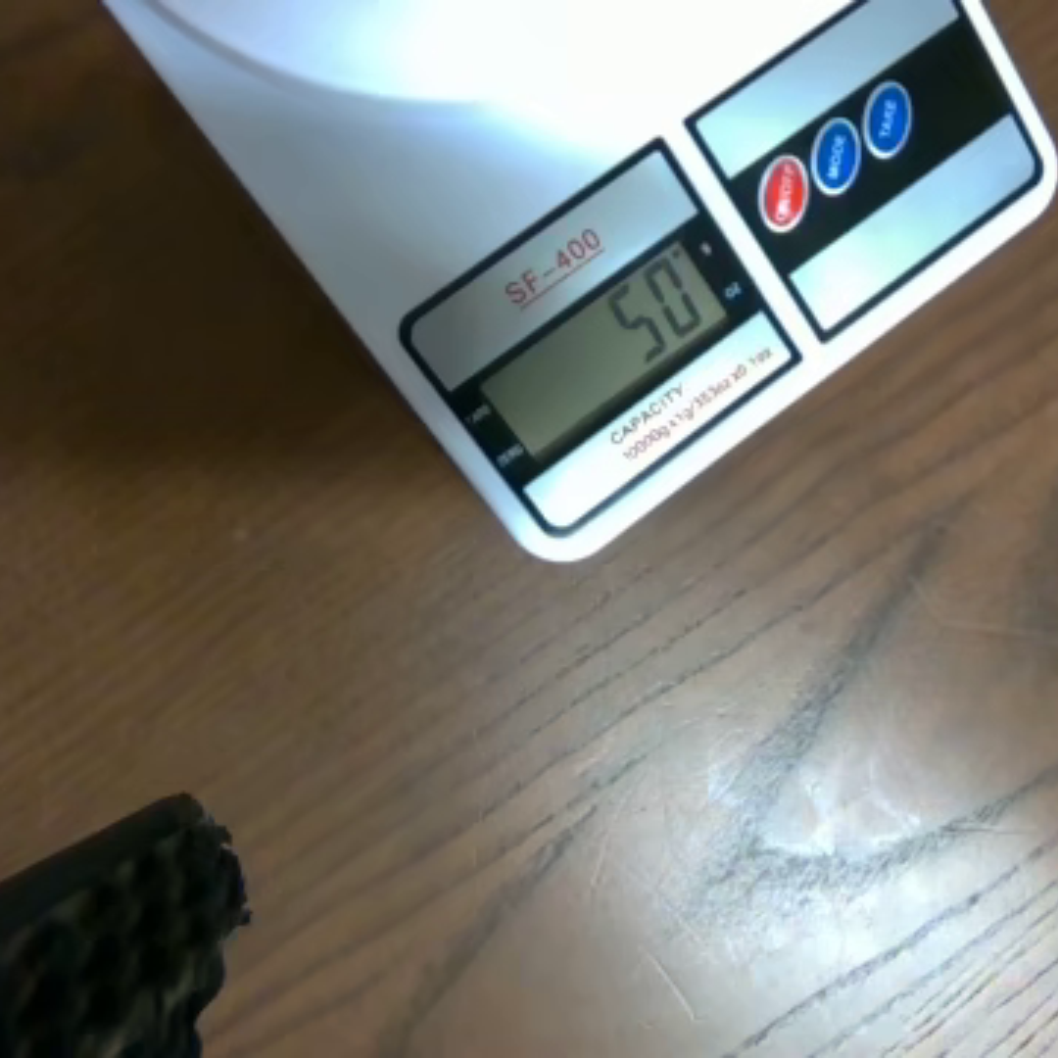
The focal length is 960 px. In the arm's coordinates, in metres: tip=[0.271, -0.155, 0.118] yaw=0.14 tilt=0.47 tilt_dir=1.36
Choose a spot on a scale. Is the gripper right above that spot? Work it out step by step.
Scale: pixel (618, 204)
Going straight down, the gripper lands at: (570, 669)
Offset right in the image: about 0.007 m
Offset up in the image: about 0.099 m
Image right, in the arm's axes = (cos(yaw), sin(yaw)) = (cos(0.14), sin(0.14)) = (0.990, 0.140)
Image up, in the arm's axes = (-sin(yaw), cos(yaw)) = (-0.140, 0.990)
Move = offset right * image right + offset up * image up = 0.007 * (0.990, 0.140) + 0.099 * (-0.140, 0.990) = (-0.007, 0.099) m
Target = tip + move = (0.271, -0.155) + (-0.007, 0.099) = (0.264, -0.056) m
Length of the move = sqrt((-0.007)^2 + 0.099^2) = 0.099 m
Lined up (within 0.02 m)? 0.099 >= 0.02, so no
